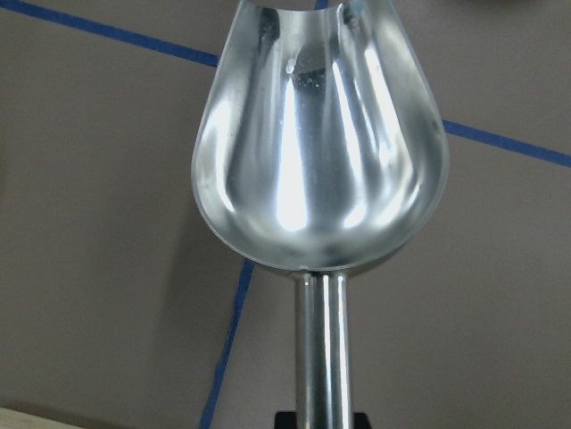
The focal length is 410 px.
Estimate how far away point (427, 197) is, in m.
0.172
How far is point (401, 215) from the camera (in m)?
0.170
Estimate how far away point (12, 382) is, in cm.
36.4
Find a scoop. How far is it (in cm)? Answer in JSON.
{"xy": [319, 156], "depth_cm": 18.1}
